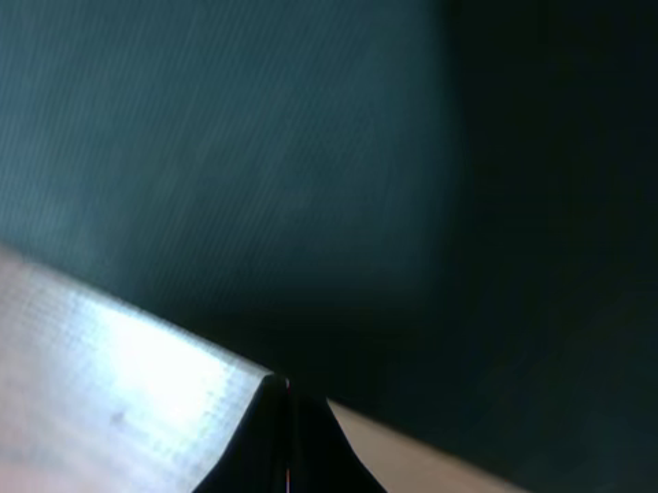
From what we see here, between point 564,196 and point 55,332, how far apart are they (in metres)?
0.168

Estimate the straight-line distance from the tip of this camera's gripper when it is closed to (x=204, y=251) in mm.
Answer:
57

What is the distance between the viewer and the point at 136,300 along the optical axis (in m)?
0.137

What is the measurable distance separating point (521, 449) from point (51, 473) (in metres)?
0.171

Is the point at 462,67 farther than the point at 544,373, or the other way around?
the point at 544,373

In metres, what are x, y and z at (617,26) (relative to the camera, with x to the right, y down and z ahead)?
(0.075, -0.058, 0.124)

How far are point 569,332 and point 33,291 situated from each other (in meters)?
0.174

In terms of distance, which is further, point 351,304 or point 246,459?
point 351,304

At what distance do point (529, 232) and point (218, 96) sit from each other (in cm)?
9.9

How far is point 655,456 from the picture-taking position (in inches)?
6.19

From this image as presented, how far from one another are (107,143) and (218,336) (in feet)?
0.224

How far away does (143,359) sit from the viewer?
147 millimetres

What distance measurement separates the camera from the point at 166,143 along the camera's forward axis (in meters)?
0.125

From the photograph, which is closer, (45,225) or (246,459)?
(246,459)

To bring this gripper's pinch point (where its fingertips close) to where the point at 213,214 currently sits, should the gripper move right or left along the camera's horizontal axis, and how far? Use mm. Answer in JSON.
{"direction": "left", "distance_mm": 24}

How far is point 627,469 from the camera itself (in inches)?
6.22

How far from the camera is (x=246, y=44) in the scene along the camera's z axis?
0.391ft

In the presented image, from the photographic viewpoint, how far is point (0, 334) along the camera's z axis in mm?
144

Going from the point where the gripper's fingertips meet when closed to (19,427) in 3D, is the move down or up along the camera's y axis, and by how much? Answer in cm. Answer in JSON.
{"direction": "down", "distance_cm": 3.4}

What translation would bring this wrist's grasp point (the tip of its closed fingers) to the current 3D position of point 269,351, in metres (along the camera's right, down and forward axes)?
(-0.009, -0.001, 0.047)

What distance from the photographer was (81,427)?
154mm

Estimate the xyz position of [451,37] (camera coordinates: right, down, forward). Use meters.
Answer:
(0.033, -0.056, 0.123)

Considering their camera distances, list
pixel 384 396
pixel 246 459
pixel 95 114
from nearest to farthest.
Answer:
pixel 246 459 → pixel 95 114 → pixel 384 396

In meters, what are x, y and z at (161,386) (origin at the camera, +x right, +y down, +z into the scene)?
(-0.059, 0.049, 0.150)

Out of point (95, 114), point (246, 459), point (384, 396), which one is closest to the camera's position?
point (246, 459)

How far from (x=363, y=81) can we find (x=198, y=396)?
11.6 centimetres

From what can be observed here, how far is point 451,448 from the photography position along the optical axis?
0.506ft
